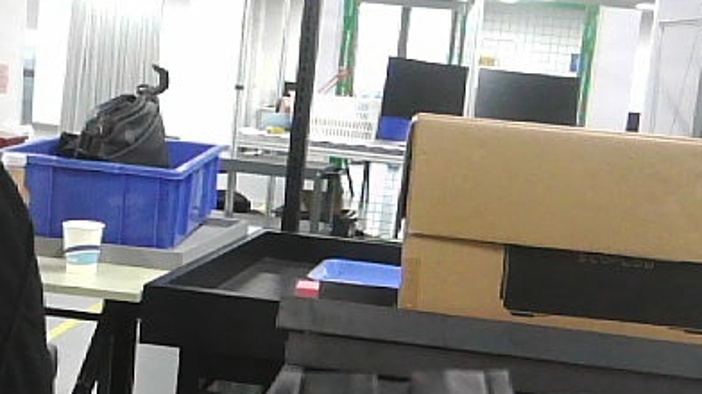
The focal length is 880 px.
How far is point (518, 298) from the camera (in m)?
1.00
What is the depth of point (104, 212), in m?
1.66
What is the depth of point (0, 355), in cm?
98.4
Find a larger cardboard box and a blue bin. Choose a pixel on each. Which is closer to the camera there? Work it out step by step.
Larger cardboard box: pixel (563, 226), depth ≈ 98.1 cm
Blue bin: pixel (149, 206), depth ≈ 166.4 cm
Comparison: 98.1 < 166.4
Answer: larger cardboard box
